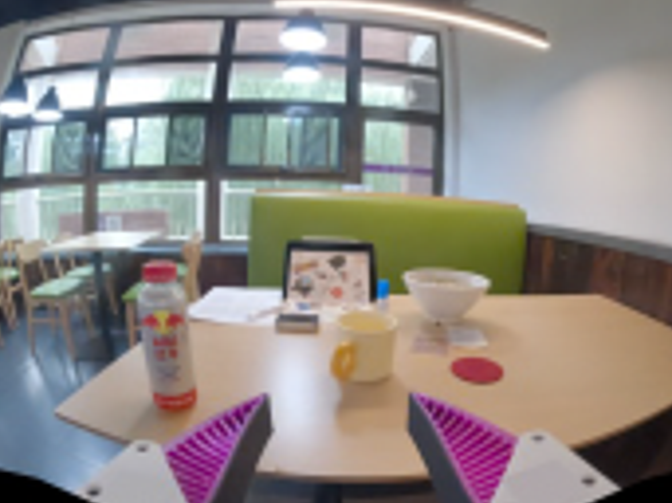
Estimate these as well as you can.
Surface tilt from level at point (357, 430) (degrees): 0°
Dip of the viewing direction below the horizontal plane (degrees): 8°
